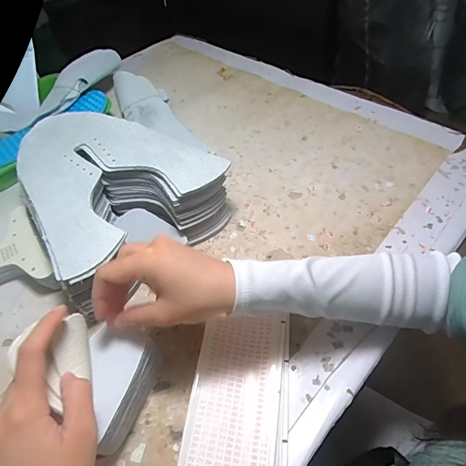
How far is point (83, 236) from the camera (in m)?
0.42
